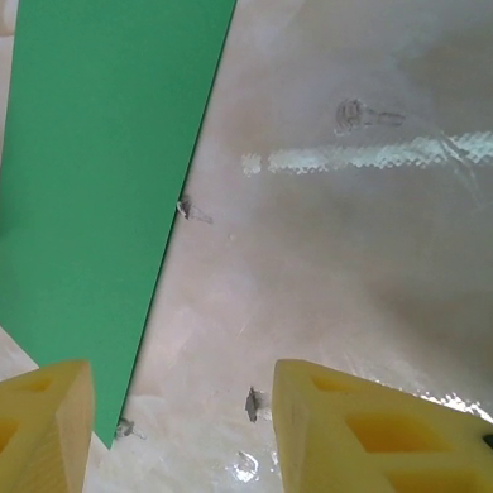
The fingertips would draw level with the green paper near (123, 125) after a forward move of 7.9cm.
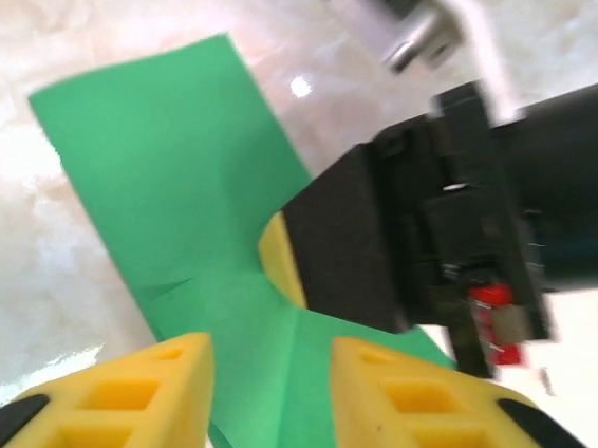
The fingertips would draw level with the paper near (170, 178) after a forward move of 9.7cm.
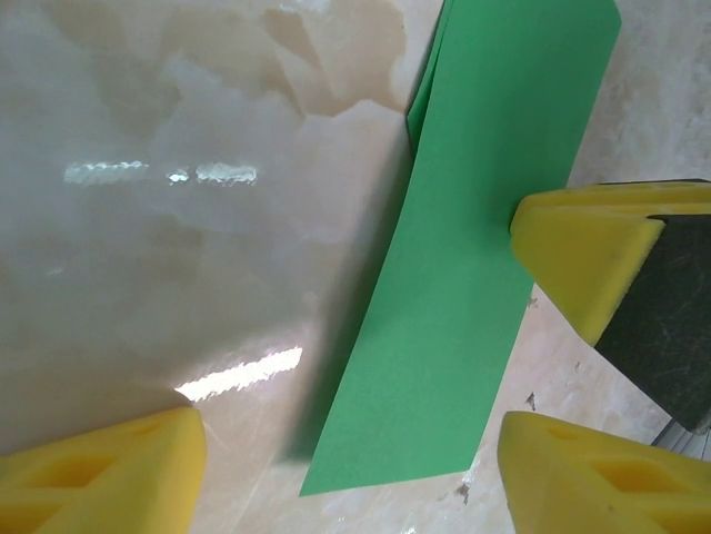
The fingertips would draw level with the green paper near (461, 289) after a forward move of 5.7cm.
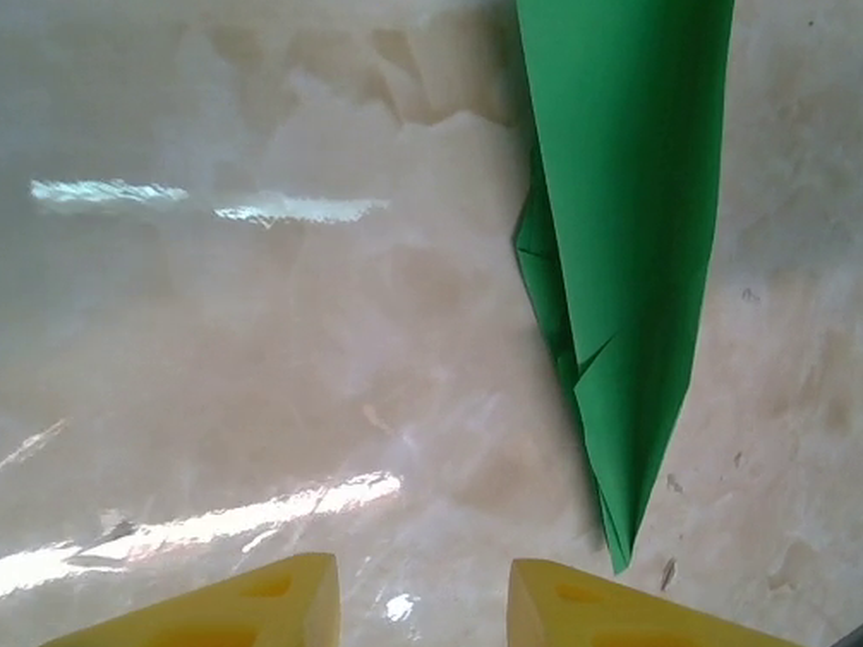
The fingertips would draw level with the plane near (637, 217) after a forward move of 12.6cm.
